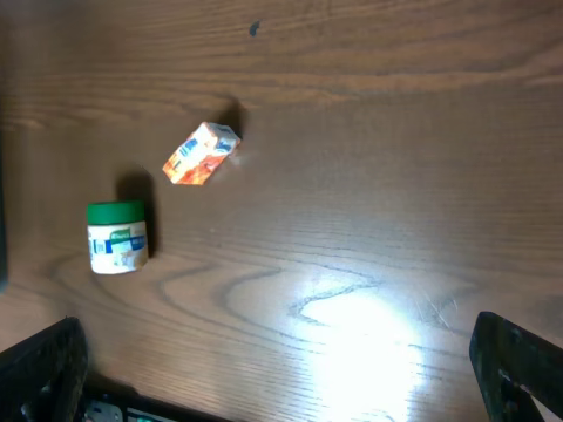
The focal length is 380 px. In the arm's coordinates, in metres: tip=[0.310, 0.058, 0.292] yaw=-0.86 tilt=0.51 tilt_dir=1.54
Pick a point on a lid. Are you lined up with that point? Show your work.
Lid: pixel (104, 212)
Going straight down, the gripper lands at: (392, 219)
Error right in the picture ≈ -0.315 m
Error up in the picture ≈ -0.002 m
Picture right, in the arm's axes = (cos(yaw), sin(yaw)) = (cos(-0.86), sin(-0.86)) = (0.652, -0.758)
Picture up, in the arm's axes = (-sin(yaw), cos(yaw)) = (0.758, 0.652)
Move = error right × picture right + error up × picture up = -0.315 × (0.652, -0.758) + (-0.002) × (0.758, 0.652) = (-0.207, 0.237) m
Target = tip + move = (0.310, 0.058) + (-0.207, 0.237) = (0.103, 0.295) m
Distance to move = √((-0.207)² + 0.237²) = 0.315 m
Lined up (within 0.02 m)? 0.315 ≥ 0.02, so no
